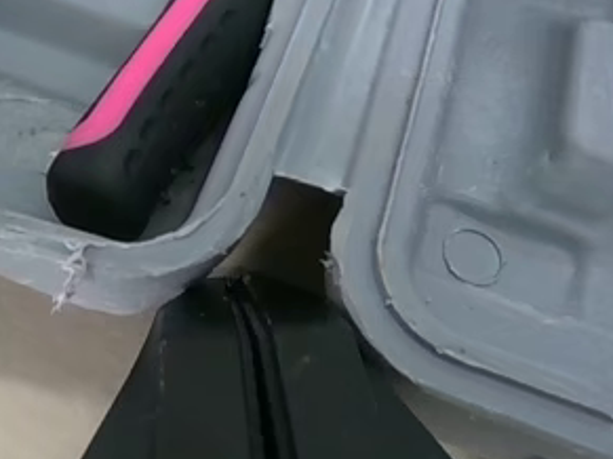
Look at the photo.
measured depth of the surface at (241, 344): 8.1 centimeters
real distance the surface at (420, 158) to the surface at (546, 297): 2.1 centimeters
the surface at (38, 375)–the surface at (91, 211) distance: 2.1 centimeters
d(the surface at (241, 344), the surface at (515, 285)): 3.4 centimeters
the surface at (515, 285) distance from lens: 9.6 centimeters
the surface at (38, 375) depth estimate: 9.1 centimeters
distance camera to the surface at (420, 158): 9.3 centimeters
